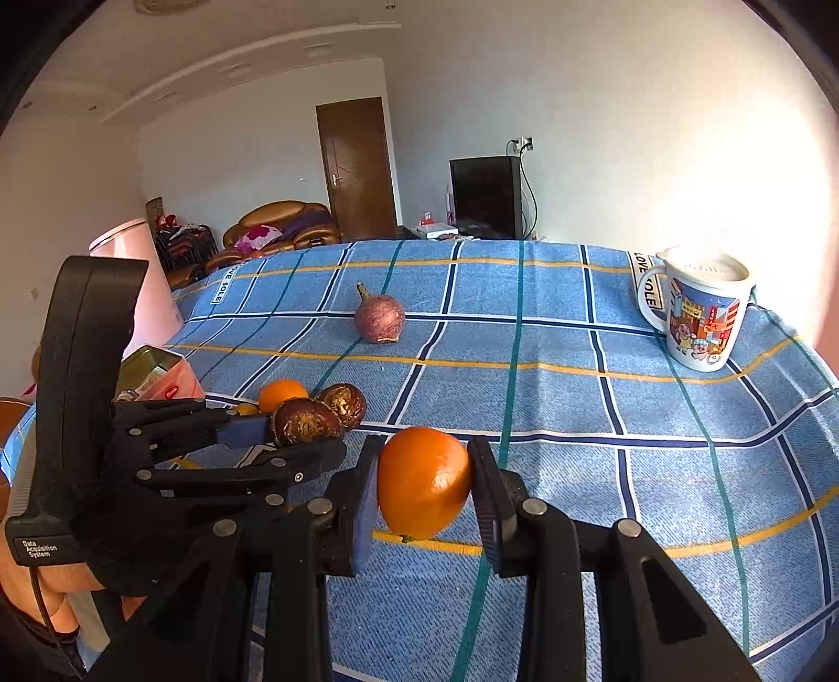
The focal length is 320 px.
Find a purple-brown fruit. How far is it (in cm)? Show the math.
Location: (380, 316)
Edge pixels: (378, 343), (381, 294)
Size in the image = √((381 - 378)² + (343 - 294)²) = 49 px
Physical size ≈ 4.6 cm
Depth = focal length · physical size / size in the image = 320 · 4.6 / 49 = 30.0 cm
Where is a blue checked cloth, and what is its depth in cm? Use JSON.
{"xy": [528, 347], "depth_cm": 27.5}
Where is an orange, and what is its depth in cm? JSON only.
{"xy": [423, 465], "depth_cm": 10.2}
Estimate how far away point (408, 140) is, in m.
3.053
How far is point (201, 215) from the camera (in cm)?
320.3
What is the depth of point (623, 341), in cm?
27.1
